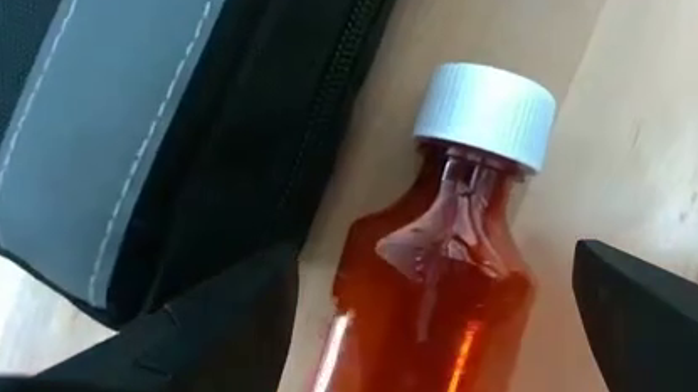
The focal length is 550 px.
Please give the horizontal and the vertical move that line up the jaws with the small red bottle at column 428, row 303. Answer in centimetres.
0.3 cm to the left, 1.1 cm down.
